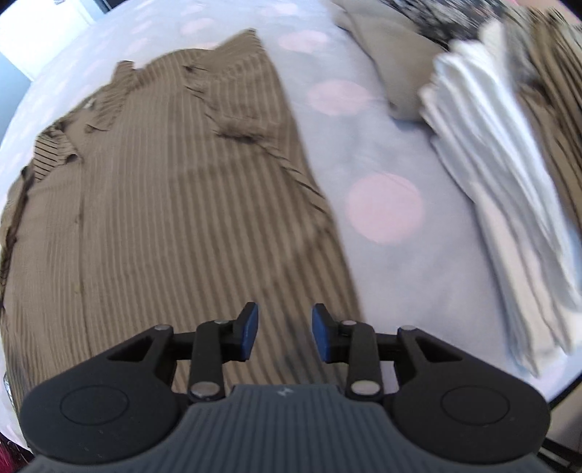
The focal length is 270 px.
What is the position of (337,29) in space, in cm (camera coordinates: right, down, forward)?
(7.1, -34.2, 32.3)

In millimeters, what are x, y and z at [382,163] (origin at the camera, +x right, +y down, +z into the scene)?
(87, -81, 245)

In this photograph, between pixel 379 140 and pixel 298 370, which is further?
pixel 379 140

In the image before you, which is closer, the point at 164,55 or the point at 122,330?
the point at 122,330

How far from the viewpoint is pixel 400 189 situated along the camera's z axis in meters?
0.235

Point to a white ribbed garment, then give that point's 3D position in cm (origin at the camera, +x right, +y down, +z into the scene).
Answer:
[509, 203], at (15.6, -3.2, 14.8)

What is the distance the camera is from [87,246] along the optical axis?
0.266 metres

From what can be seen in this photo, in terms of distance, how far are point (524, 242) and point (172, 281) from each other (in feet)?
0.958

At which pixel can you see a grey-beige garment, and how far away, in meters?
(393, 54), 0.217 meters

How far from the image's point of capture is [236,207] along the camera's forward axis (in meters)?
0.243

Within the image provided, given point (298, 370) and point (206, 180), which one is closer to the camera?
point (298, 370)

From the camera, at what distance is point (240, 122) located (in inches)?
10.63

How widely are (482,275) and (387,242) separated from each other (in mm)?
96

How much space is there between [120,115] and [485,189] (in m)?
0.487

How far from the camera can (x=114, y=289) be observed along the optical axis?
0.243 m

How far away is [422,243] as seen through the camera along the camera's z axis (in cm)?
21.9

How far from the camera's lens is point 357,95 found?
0.904 feet

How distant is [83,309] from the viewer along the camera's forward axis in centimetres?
24.3

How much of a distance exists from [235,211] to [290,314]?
10.3 centimetres
